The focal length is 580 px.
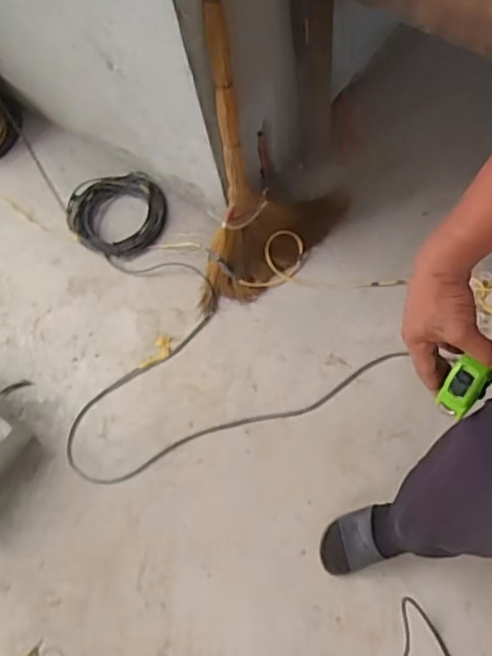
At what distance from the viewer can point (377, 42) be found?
4.756 feet

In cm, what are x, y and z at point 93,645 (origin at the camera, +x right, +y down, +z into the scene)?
(-28.7, 60.0, 117.0)

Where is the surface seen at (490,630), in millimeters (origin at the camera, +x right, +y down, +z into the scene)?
(459, 562, 1100)

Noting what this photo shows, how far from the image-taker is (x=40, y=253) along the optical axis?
58.05 inches

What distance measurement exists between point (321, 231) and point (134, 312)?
0.491 meters

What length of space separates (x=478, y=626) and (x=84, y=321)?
1045 mm

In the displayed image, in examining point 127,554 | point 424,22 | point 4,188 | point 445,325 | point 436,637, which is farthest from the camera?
point 4,188

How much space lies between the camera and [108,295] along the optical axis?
142.4cm

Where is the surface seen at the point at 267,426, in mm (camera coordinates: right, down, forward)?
(49, 212, 1283)

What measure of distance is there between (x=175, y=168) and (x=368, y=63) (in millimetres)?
603

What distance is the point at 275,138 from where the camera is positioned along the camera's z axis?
1.339 meters

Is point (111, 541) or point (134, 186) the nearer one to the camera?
point (111, 541)

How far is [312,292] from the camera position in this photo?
1373 mm

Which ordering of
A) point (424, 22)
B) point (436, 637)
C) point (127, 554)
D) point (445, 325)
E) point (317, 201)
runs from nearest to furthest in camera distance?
1. point (445, 325)
2. point (424, 22)
3. point (436, 637)
4. point (127, 554)
5. point (317, 201)

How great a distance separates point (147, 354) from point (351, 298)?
49.1 cm

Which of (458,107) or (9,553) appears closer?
(9,553)

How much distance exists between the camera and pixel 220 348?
133.9 centimetres

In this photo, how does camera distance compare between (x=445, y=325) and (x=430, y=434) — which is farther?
(x=430, y=434)

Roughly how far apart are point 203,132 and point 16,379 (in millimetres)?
696

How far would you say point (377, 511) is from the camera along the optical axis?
115.1cm

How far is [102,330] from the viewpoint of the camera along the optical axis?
1.402 metres

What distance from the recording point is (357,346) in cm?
132.2

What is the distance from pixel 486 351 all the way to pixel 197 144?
839 millimetres
